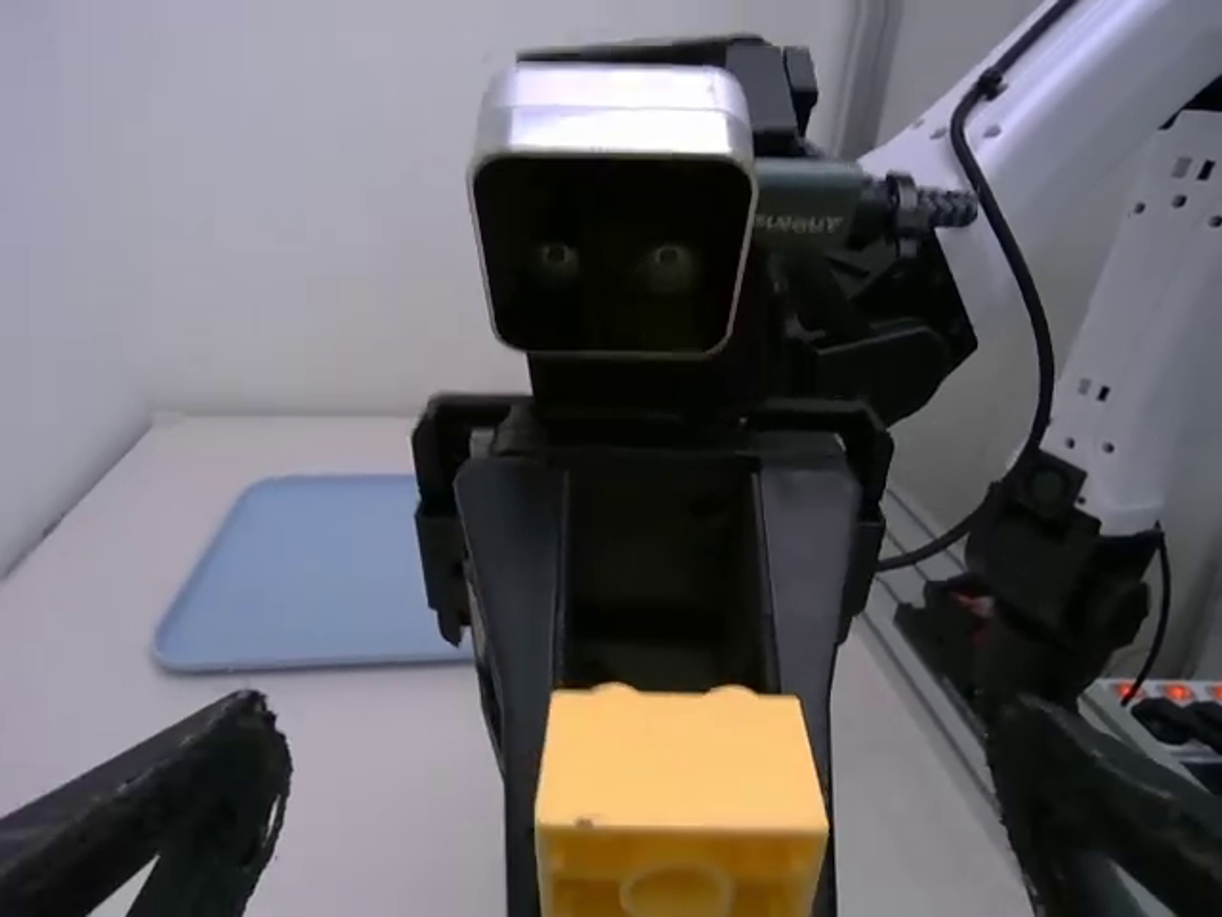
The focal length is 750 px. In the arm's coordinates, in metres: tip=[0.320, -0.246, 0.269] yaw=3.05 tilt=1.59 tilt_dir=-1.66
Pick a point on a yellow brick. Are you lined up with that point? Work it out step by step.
Yellow brick: at (680, 801)
Where the gripper would land if lowered straight down: (631, 736)
Gap right in the image ≈ 0.005 m
Gap up in the image ≈ -0.014 m
Image right, in the arm's axes = (cos(yaw), sin(yaw)) = (cos(3.05), sin(3.05)) = (-0.996, 0.091)
Image up, in the arm's axes = (-sin(yaw), cos(yaw)) = (-0.091, -0.996)
Move = gap right × image right + gap up × image up = 0.005 × (-0.996, 0.091) + (-0.014) × (-0.091, -0.996) = (-0.004, 0.014) m
New position = tip + move = (0.320, -0.246) + (-0.004, 0.014) = (0.316, -0.232) m
Distance to move = √((-0.004)² + 0.014²) = 0.015 m
Lined up (within 0.02 m)? 0.015 < 0.02, so yes
